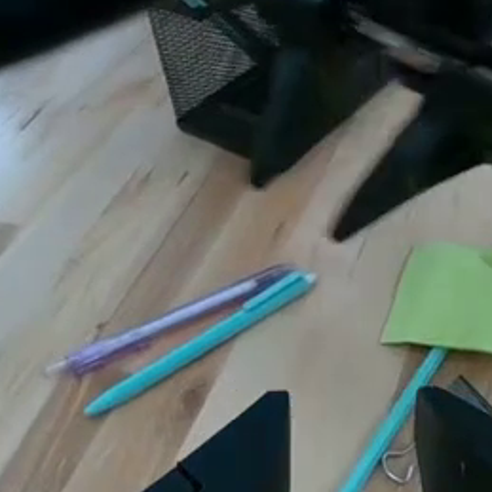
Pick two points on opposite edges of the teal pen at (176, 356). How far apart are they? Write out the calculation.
Real span ≈ 13.9 cm
Opposite edges: (85, 412), (312, 274)
Apparent span = √((312 - 85)² + (412 - 274)²) = 266 px
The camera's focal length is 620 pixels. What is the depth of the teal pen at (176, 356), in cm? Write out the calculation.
Distance = focal length · real span / apparent span = 620 · 13.9 / 266 = 32.4 cm
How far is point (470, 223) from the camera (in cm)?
37.3
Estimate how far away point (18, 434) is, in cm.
30.2
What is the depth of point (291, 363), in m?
0.32
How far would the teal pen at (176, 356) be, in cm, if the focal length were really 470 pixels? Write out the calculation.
Distance = focal length · real span / apparent span = 470 · 13.9 / 266 = 24.6 cm
